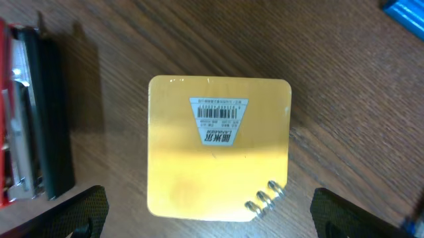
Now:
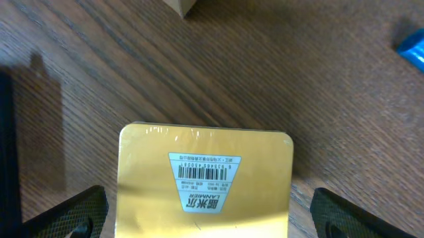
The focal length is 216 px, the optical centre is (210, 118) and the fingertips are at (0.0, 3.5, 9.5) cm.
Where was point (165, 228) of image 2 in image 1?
[188, 157]
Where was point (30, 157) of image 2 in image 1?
[76, 109]
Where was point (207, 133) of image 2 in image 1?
[220, 81]
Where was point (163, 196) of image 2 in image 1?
[185, 132]
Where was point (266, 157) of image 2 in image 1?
[269, 99]
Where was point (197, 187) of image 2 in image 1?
[213, 125]
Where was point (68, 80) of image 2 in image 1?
[103, 44]
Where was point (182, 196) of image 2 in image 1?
[201, 132]
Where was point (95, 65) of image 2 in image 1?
[125, 30]
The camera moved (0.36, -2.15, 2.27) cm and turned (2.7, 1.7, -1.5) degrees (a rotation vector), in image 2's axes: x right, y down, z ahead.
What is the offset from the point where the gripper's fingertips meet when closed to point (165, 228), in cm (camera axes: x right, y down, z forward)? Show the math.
In image 1: (188, 157)
Lens distortion: small
Corrected for the turn = (188, 157) rotated by (-2.7, -1.7, 1.5) degrees = (180, 167)
Parallax in y = 167 - 228 = -61 px
Pixels from centre = 167 - 118 = 49 px
Depth = (focal length × move down - pixels from centre × move ahead) / parallax = (216 × (-2.15) - 49 × 2.27) / (-61) = (-464.4 - 111.23) / (-61) = -575.63 / (-61) = 9.4 cm
Right of the camera = (x - centre x) × depth / focal length = (165 - 210) × 9.4 / 216 = -2.0 cm
Down from the camera = (y - centre y) × depth / focal length = (228 - 118) × 9.4 / 216 = 4.8 cm
From the fingertips = (right, down, depth) - fingertips = (-2.0, 4.8, 9.4) - (0.0, 3.5, 9.5) = (-2.0, 1.3, -0.1) cm
Between the fingers? maybe
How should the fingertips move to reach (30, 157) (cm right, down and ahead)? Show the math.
In image 1: (76, 109)
Lens distortion: small
Corrected for the turn = (76, 109) rotated by (-2.7, -1.7, 1.5) degrees = (67, 115)
Parallax in y = 115 - 157 = -42 px
Pixels from centre = 115 - 118 = -3 px
Depth = (focal length × move down - pixels from centre × move ahead) / parallax = (216 × (-2.15) - (-3) × 2.27) / (-42) = (-464.4 - (-6.81)) / (-42) = -457.59 / (-42) = 10.9 cm
Right of the camera = (x - centre x) × depth / focal length = (30 - 210) × 10.9 / 216 = -9.1 cm
Down from the camera = (y - centre y) × depth / focal length = (157 - 118) × 10.9 / 216 = 2.0 cm
From the fingertips = (right, down, depth) - fingertips = (-9.1, 2.0, 10.9) - (0.0, 3.5, 9.5) = (-9.1, -1.5, 1.4) cm
Between the fingers? no
